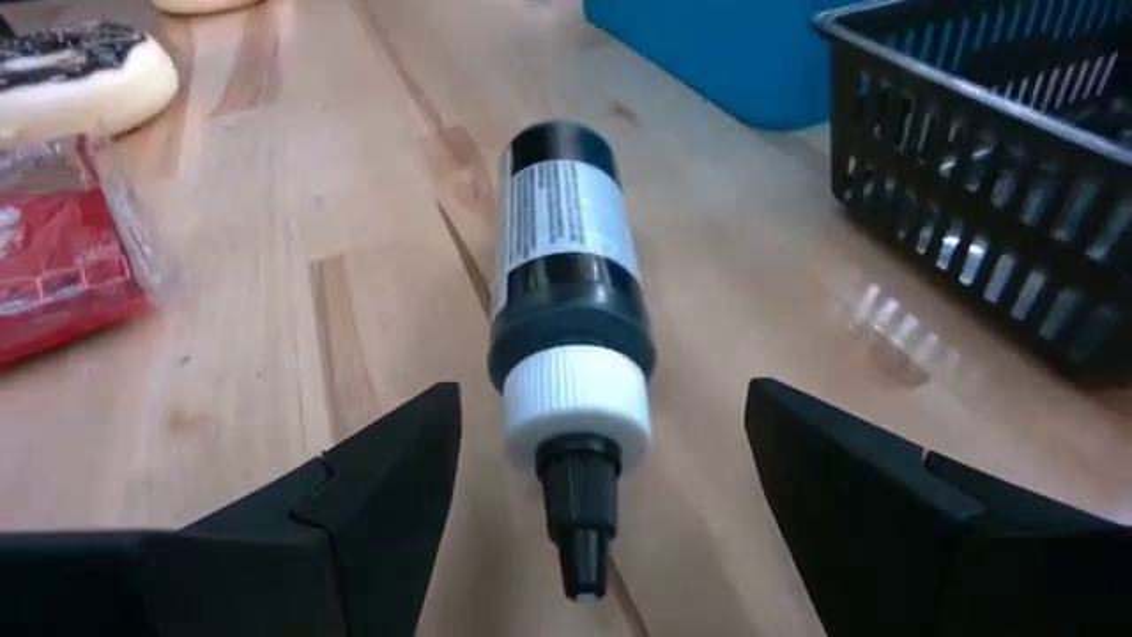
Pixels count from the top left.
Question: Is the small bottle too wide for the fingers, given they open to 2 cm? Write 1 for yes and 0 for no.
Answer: 1

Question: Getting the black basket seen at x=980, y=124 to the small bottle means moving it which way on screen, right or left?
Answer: Left

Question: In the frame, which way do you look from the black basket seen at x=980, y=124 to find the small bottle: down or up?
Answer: Down

